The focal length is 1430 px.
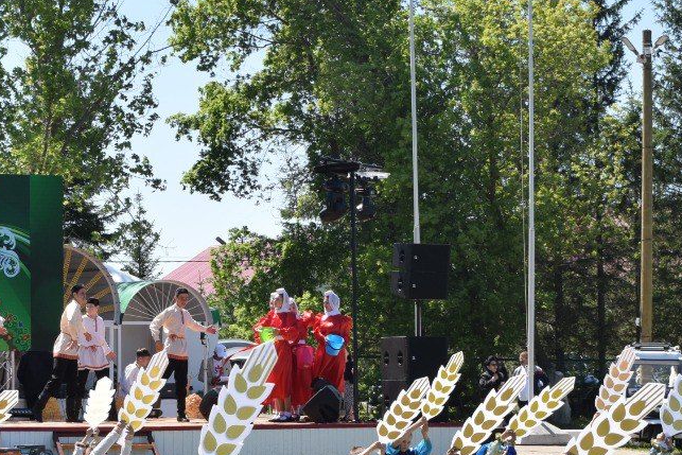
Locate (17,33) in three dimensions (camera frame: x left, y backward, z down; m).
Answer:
(7.16, -31.40, -4.31)

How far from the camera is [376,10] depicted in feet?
115

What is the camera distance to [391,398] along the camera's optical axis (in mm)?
19626

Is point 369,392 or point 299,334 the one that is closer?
point 299,334

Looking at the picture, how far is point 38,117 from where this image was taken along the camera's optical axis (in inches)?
1254

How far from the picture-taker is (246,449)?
1875 cm

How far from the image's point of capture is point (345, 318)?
66.5 ft

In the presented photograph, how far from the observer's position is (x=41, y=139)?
3219cm

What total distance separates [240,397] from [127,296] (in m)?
22.7

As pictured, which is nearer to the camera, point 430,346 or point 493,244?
point 430,346

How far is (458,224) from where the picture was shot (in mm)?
33754

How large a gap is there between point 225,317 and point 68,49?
2093cm

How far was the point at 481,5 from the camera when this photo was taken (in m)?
37.2

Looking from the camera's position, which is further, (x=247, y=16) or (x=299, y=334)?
(x=247, y=16)

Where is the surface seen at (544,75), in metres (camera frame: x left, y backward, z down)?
(-5.19, -37.50, -3.88)

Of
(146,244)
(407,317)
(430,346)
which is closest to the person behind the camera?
(430,346)

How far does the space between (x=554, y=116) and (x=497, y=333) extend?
6.45 m

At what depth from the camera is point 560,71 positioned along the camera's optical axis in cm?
3776

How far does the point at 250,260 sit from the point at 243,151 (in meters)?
3.50

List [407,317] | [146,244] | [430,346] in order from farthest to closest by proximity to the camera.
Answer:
[146,244] → [407,317] → [430,346]

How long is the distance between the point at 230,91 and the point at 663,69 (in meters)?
14.9

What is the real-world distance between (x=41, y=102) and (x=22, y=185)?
33.6 feet

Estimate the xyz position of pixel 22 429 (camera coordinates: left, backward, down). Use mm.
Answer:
(3901, -17269, 2475)
